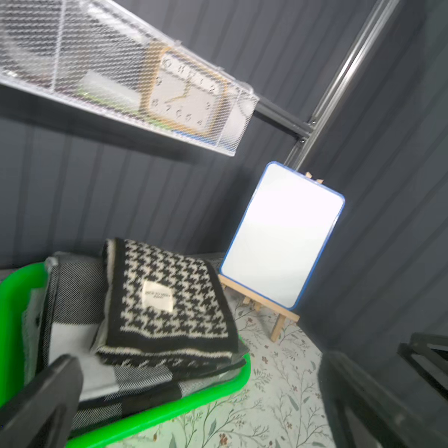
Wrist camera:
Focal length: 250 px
To line the gripper up with the basket at (76, 52), it should move 13.8 cm to the left and 12.2 cm up.
